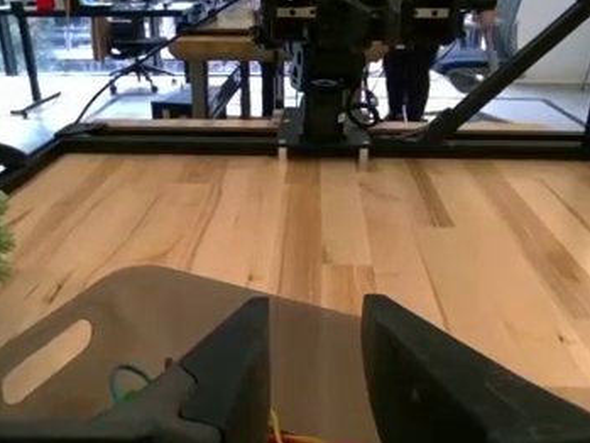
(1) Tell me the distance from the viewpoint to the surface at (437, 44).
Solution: 567 mm
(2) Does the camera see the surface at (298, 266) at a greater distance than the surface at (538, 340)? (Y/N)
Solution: Y
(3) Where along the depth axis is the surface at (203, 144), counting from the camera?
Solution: 760 mm
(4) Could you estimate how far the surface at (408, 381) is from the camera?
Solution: 81 mm
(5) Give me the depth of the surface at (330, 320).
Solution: 399 mm
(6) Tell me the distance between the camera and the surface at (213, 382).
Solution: 69 mm
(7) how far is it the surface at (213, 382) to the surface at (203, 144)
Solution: 713 mm
